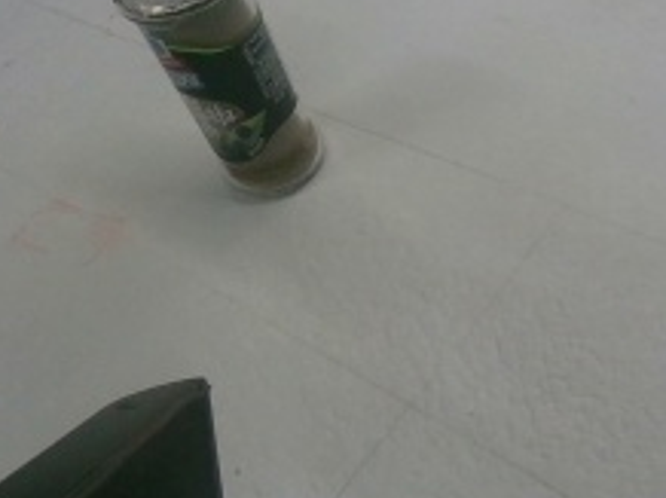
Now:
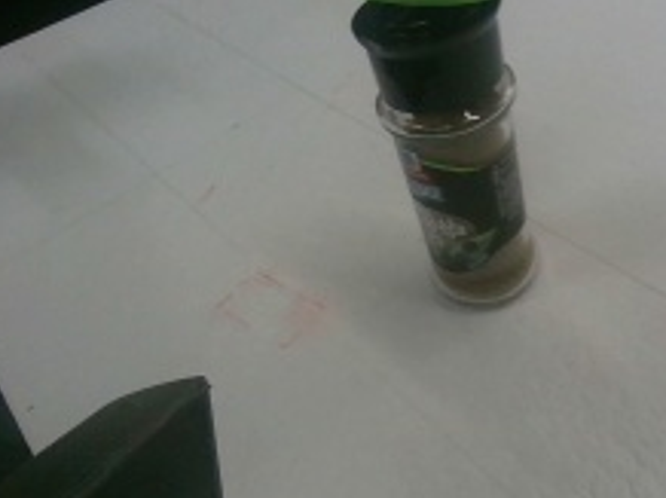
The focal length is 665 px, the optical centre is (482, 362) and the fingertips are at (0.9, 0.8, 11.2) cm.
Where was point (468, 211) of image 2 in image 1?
[231, 95]
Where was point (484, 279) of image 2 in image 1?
[269, 166]
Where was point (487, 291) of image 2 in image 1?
[277, 178]
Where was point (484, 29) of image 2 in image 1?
out of view
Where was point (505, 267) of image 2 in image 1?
[286, 151]
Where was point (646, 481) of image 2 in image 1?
[432, 314]
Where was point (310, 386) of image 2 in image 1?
[117, 295]
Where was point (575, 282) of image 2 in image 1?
[359, 159]
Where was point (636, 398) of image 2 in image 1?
[420, 248]
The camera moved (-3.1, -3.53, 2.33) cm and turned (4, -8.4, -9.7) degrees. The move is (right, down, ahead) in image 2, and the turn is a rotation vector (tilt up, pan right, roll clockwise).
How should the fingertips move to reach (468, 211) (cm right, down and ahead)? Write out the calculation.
In image 1: (231, 95)
Lens distortion: small
Corrected for the turn = (231, 95) rotated by (-4, 8.4, 9.7) degrees = (383, 128)
Shift in x = 383 − 468 = -85 px
Pixels from centre = 383 − 482 = -99 px
Depth = (focal length × move right − pixels from centre × move ahead) ÷ shift = (665 × (-3.1) − (-99) × 2.33) ÷ (-85) = (-2061.5 − (-230.67)) ÷ (-85) = -1830.83 ÷ (-85) = 21.5 cm
Right of the camera = (x − centre x) × depth ÷ focal length = (468 − 482) × 21.5 ÷ 665 = -0.5 cm
Down from the camera = (y − centre y) × depth ÷ focal length = (211 − 362) × 21.5 ÷ 665 = -4.9 cm
From the fingertips = (right, down, depth) − fingertips = (-0.5, -4.9, 21.5) − (0.9, 0.8, 11.2) = (-1.4, -5.7, 10.3) cm
Between the fingers? no
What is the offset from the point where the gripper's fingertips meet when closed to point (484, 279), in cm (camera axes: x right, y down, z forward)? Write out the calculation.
In image 1: (269, 166)
Lens distortion: small
Corrected for the turn = (269, 166) rotated by (-4, 8.4, 9.7) degrees = (405, 197)
Shift in y = 197 − 279 = -82 px
Pixels from centre = 197 − 362 = -165 px
Depth = (focal length × move down − pixels from centre × move ahead) ÷ shift = (665 × (-3.53) − (-165) × 2.33) ÷ (-82) = (-2347.45 − (-384.45)) ÷ (-82) = -1963 ÷ (-82) = 23.9 cm
Right of the camera = (x − centre x) × depth ÷ focal length = (484 − 482) × 23.9 ÷ 665 = 0.1 cm
Down from the camera = (y − centre y) × depth ÷ focal length = (279 − 362) × 23.9 ÷ 665 = -3.0 cm
From the fingertips = (right, down, depth) − fingertips = (0.1, -3.0, 23.9) − (0.9, 0.8, 11.2) = (-0.8, -3.8, 12.7) cm
Between the fingers? no
